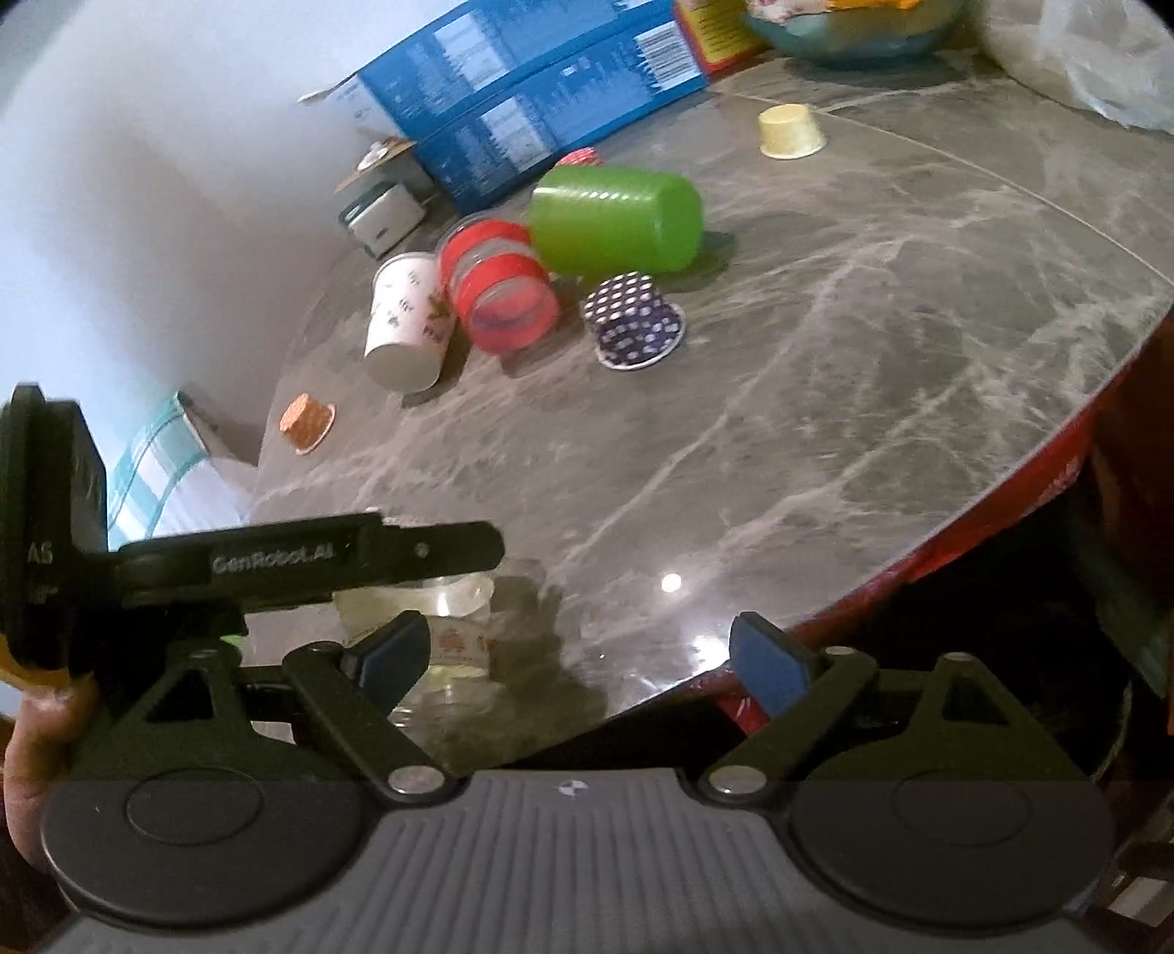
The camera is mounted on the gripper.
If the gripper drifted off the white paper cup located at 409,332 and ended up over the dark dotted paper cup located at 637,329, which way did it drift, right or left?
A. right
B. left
A
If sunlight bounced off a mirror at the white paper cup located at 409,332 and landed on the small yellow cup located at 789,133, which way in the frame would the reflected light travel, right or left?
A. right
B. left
A
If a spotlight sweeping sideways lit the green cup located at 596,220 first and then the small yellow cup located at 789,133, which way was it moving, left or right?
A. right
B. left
A
